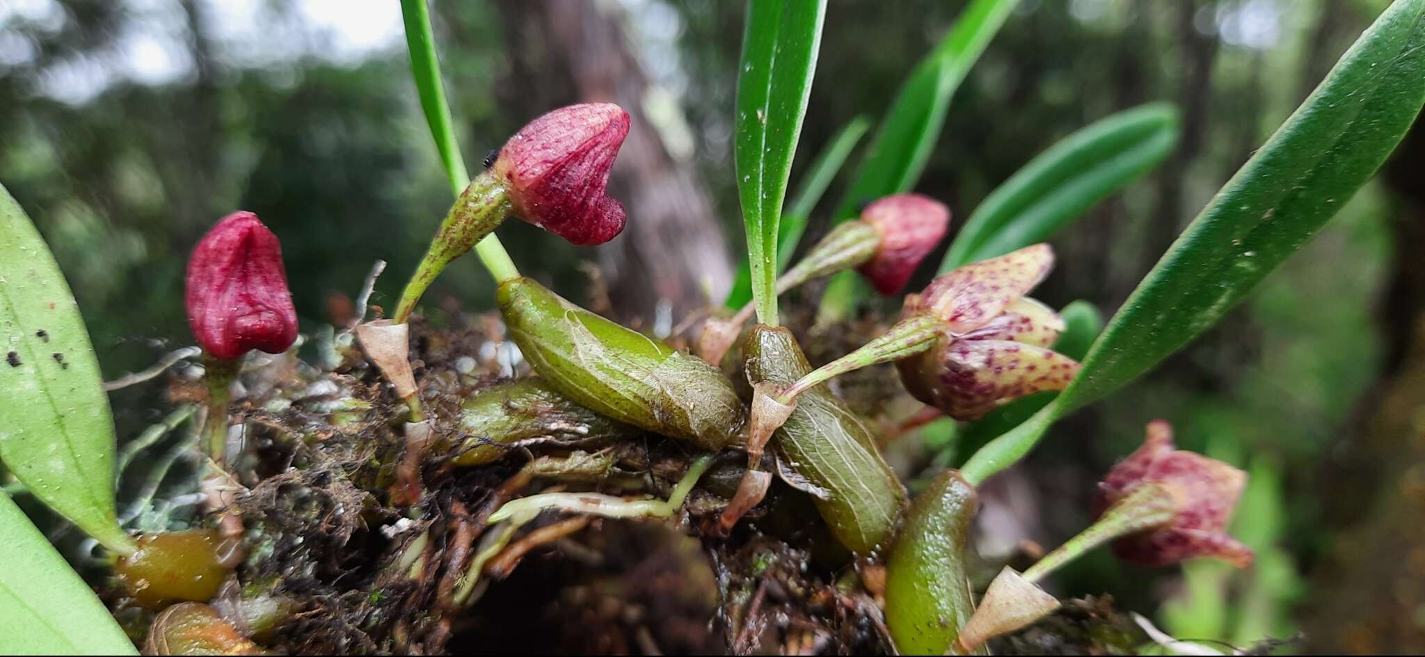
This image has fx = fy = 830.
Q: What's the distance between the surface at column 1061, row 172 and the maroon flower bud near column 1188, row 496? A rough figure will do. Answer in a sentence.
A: The real-world distance between the surface at column 1061, row 172 and the maroon flower bud near column 1188, row 496 is approximately 4 cm.
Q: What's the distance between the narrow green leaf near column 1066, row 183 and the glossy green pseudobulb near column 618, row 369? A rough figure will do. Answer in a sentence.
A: The real-world distance between the narrow green leaf near column 1066, row 183 and the glossy green pseudobulb near column 618, row 369 is approximately 6 cm.
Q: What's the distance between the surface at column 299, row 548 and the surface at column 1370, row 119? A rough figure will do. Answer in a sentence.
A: The real-world distance between the surface at column 299, row 548 and the surface at column 1370, row 119 is approximately 6 cm.
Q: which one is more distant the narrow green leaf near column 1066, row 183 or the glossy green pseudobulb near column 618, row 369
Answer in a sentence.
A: Comparing the narrow green leaf near column 1066, row 183 with the glossy green pseudobulb near column 618, row 369, the object at greater depth is the narrow green leaf.
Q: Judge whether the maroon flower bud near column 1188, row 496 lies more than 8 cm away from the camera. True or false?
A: False.
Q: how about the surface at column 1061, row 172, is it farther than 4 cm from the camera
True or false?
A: True.
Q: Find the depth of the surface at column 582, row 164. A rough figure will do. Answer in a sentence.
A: Measured from the camera, the surface at column 582, row 164 is 5 cm away.
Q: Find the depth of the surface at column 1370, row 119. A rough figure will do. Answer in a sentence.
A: The estimated depth of the surface at column 1370, row 119 from the camera is 4 cm.
